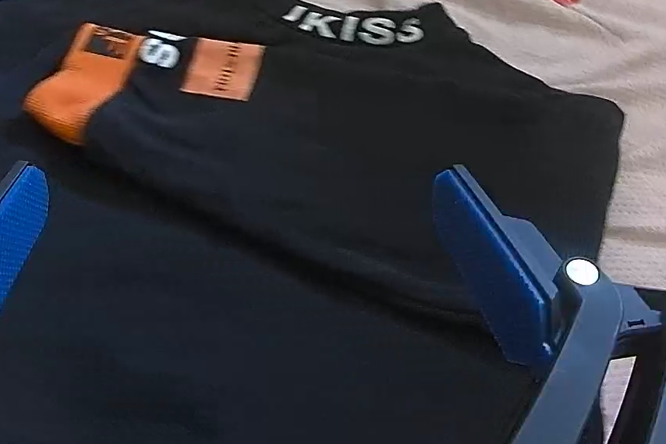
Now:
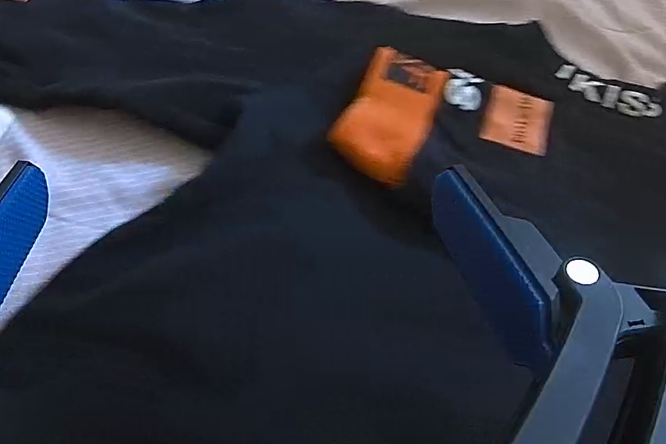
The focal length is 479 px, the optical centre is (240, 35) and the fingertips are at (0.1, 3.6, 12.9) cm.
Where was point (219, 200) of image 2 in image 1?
out of view
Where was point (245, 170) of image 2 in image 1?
out of view
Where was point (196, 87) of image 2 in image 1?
out of view
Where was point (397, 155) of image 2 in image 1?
[76, 117]
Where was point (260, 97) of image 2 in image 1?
out of view
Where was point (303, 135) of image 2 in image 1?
[6, 110]
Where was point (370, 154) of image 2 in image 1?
[56, 119]
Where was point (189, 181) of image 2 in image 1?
out of view
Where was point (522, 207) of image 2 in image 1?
[214, 154]
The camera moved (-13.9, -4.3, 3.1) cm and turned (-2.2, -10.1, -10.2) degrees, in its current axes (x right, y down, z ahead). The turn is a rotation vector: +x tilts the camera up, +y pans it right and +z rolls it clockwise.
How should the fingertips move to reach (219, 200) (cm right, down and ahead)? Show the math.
Same point in image 1: out of view, so can't triangulate
Depth by eye ≈ 23.4 cm
Right of the camera ≈ -1.1 cm
Down from the camera ≈ 8.4 cm
Offset = (right, down, depth) - fingertips = (-1.1, 8.4, 23.4) - (0.1, 3.6, 12.9) = (-1.2, 4.8, 10.5) cm
Between the fingers? no
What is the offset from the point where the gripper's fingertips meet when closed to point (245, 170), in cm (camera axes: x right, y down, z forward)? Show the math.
Same point in image 1: out of view, so can't triangulate
Depth by eye ≈ 24.5 cm
Right of the camera ≈ 0.2 cm
Down from the camera ≈ 7.1 cm
Offset = (right, down, depth) - fingertips = (0.2, 7.1, 24.5) - (0.1, 3.6, 12.9) = (0.1, 3.5, 11.6) cm
Between the fingers? no
